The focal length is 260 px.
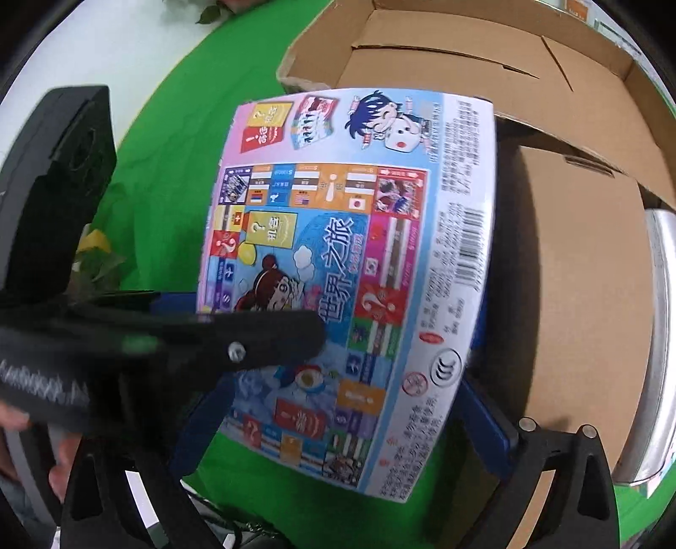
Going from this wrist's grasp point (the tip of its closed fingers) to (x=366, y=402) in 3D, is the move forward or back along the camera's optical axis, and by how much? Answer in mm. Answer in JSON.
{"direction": "back", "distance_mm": 44}

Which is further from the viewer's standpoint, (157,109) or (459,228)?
(157,109)

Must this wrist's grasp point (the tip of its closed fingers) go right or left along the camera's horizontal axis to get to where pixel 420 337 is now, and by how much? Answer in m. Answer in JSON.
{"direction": "right", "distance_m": 0.025}

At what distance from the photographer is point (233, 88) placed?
0.225 metres

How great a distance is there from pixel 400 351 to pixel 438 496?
14.7 cm

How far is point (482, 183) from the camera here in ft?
0.223

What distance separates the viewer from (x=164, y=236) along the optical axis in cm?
21.6

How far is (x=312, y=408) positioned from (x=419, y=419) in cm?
4.1

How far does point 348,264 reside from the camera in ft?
0.278

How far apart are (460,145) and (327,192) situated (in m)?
0.049

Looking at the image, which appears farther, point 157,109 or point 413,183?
point 157,109

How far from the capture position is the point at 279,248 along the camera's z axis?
3.70 inches

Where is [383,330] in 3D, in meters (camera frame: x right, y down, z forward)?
(0.014, 0.013, 0.082)

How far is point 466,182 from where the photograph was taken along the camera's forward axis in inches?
2.75

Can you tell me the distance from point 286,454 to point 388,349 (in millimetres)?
71

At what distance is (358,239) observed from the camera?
0.083m

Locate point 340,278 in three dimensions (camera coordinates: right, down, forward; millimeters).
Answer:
(1, -3, 86)

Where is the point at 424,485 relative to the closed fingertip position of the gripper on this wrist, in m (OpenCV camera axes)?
(0.059, 0.101, 0.006)

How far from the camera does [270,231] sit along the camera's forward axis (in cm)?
9.5

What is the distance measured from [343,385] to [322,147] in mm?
86

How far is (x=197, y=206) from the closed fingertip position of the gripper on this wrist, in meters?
0.189

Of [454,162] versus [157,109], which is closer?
[454,162]

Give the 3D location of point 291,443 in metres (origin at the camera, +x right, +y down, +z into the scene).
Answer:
(-0.020, 0.068, 0.098)

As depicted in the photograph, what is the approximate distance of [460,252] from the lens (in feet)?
0.236
